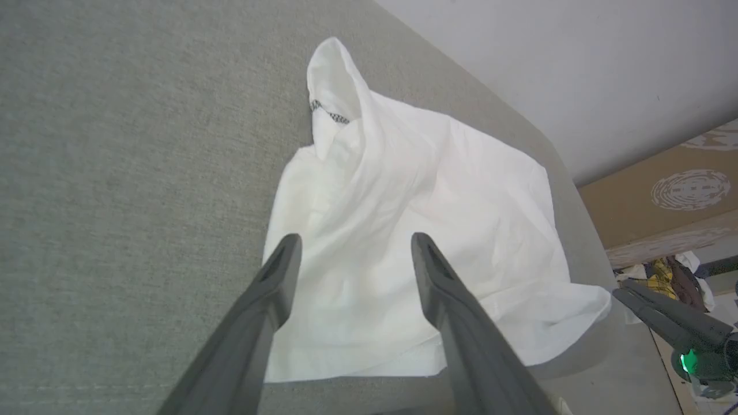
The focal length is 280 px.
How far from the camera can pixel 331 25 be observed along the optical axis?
0.268m

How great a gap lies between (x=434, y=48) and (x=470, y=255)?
0.313m

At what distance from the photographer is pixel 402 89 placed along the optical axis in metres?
0.287

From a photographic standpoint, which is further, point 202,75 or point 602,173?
point 602,173

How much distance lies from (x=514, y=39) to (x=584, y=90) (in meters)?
0.283

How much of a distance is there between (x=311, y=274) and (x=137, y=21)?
17.5 cm

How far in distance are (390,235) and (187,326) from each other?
117 mm

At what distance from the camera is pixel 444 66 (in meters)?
0.387

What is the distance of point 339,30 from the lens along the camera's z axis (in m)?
0.271

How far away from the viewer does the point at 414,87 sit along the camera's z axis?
0.992 ft

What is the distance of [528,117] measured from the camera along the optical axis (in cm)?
80.5

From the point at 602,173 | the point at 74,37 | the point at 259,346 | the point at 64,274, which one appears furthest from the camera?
the point at 602,173

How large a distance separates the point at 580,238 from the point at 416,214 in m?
0.382

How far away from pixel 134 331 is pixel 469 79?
466 mm

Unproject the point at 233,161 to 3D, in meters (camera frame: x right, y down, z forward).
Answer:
(-0.076, -0.022, 0.158)

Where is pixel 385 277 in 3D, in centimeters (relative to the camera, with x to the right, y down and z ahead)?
(1.1, 4.9, 17.8)

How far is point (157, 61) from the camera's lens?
0.499 feet

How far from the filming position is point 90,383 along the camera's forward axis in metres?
0.098

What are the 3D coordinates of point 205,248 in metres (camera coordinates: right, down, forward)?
(-0.081, 0.024, 0.140)

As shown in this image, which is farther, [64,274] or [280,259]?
[64,274]

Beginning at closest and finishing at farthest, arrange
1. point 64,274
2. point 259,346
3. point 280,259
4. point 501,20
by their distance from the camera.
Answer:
point 259,346
point 280,259
point 64,274
point 501,20

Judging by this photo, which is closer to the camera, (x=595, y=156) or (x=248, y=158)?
(x=248, y=158)

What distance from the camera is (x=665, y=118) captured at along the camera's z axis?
800 millimetres
